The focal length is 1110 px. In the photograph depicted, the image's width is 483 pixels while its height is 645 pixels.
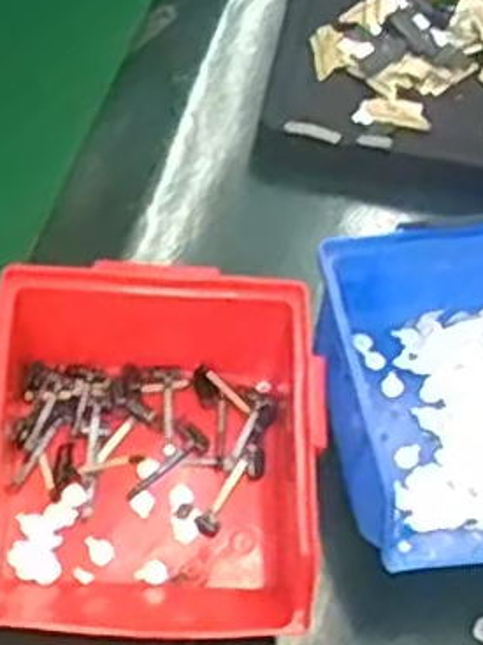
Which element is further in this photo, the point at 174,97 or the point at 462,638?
the point at 174,97

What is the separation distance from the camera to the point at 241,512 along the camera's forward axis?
447 millimetres

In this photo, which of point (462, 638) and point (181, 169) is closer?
point (462, 638)

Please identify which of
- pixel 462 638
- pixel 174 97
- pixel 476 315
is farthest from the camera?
pixel 174 97

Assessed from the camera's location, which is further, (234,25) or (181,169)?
(234,25)

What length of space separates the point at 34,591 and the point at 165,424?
0.288ft

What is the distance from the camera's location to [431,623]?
431 millimetres

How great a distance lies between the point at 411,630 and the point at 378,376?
11.3 centimetres

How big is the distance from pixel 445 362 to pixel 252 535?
0.395 feet

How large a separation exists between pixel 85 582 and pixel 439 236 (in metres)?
0.200

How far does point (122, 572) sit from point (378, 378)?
0.142 m

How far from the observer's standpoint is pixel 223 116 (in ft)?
1.862

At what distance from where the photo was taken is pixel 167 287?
1.438 ft

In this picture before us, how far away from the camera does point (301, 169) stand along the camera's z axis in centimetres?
55.4

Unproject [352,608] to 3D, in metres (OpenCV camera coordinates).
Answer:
(0.043, 0.112, 0.432)

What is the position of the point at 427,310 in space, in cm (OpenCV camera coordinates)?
(8.3, -0.5, 49.8)

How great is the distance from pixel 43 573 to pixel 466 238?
0.219 meters

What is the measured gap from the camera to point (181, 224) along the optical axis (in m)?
0.534

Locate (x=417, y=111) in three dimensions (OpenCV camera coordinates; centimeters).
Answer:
(8.9, -10.7, 56.5)

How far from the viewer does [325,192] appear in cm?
55.3

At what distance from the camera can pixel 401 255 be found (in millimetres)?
466

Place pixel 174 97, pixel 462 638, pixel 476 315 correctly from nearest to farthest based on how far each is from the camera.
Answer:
pixel 462 638, pixel 476 315, pixel 174 97

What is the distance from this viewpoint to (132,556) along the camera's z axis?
0.435m
